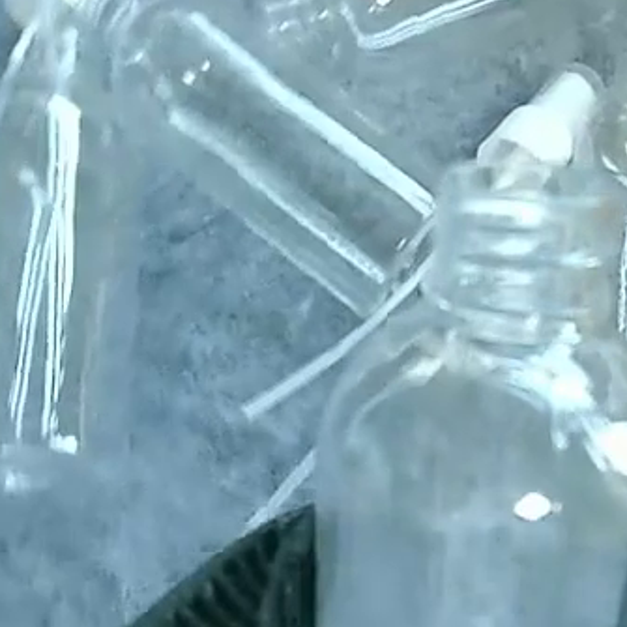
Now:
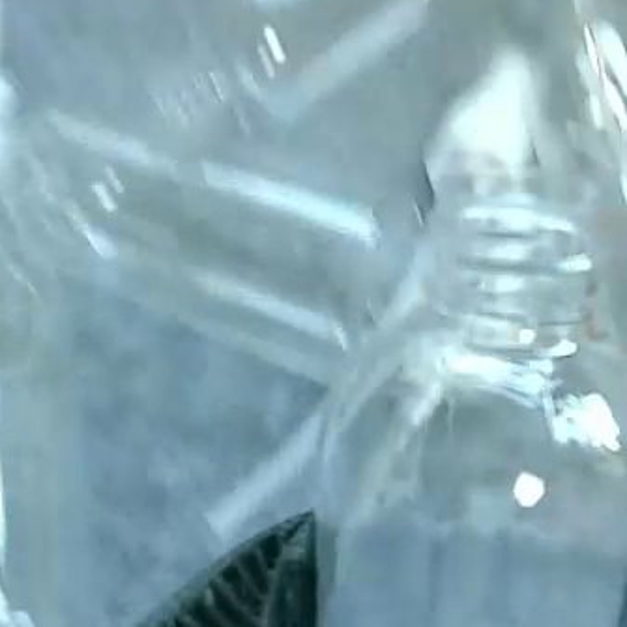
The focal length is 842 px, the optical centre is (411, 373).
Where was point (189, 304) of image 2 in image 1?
[241, 199]
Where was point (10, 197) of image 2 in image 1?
[94, 40]
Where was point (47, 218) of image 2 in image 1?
[126, 73]
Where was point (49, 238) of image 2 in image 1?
[124, 94]
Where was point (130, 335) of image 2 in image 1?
[182, 212]
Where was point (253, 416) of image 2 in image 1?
[276, 317]
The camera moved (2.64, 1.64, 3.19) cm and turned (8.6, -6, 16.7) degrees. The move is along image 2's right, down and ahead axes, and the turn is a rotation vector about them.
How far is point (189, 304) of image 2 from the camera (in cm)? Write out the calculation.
In image 1: (241, 199)
Lens distortion: small
Without the rotation = (241, 199) rotated by (-8.6, 6, -16.7) degrees = (309, 369)
Parallax in x = 309 - 189 = 120 px
Pixels from centre = 309 - 411 = -102 px
Depth = (focal length * move right - pixels from centre * move ahead) / parallax = (842 * 2.64 - (-102) * 3.19) / 120 = (2222.88 - (-325.38)) / 120 = 2548.26 / 120 = 21.2 cm
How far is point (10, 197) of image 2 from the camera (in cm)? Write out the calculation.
In image 1: (94, 40)
Lens distortion: small
Without the rotation = (94, 40) rotated by (-8.6, 6, -16.7) degrees = (142, 270)
Parallax in x = 142 - 10 = 132 px
Pixels from centre = 142 - 411 = -269 px
Depth = (focal length * move right - pixels from centre * move ahead) / parallax = (842 * 2.64 - (-269) * 3.19) / 132 = (2222.88 - (-858.11)) / 132 = 3080.99 / 132 = 23.3 cm
